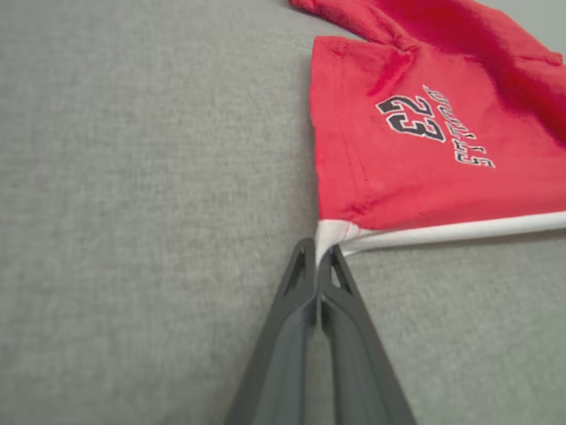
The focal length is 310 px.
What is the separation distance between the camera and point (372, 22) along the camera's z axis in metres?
0.224

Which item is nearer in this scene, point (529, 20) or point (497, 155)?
point (497, 155)

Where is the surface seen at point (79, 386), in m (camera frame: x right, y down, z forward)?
(-0.045, 0.039, 0.073)

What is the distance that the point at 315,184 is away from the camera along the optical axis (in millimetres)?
122

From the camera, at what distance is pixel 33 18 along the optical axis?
143 mm

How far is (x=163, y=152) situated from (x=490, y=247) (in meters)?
0.140

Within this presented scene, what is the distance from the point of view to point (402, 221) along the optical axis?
111 mm

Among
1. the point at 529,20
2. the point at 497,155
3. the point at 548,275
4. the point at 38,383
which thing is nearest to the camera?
the point at 38,383

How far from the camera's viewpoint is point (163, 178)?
0.108 metres

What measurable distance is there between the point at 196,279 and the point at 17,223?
0.049 m

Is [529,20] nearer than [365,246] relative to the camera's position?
No

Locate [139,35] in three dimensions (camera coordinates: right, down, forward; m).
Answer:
(-0.069, -0.086, 0.154)

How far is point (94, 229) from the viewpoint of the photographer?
9.3 centimetres

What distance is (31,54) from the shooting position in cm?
12.9

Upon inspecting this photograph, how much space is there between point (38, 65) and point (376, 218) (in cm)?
14.2

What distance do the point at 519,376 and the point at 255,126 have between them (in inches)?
5.51

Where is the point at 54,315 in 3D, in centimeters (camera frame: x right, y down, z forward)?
(-5.4, 2.5, 8.0)

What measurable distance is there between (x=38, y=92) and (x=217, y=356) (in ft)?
0.369

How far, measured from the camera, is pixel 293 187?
118 millimetres

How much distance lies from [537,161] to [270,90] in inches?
6.43

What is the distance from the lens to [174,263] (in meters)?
0.093

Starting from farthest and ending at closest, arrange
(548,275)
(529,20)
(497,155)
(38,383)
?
1. (529,20)
2. (497,155)
3. (548,275)
4. (38,383)

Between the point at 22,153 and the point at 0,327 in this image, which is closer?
the point at 0,327
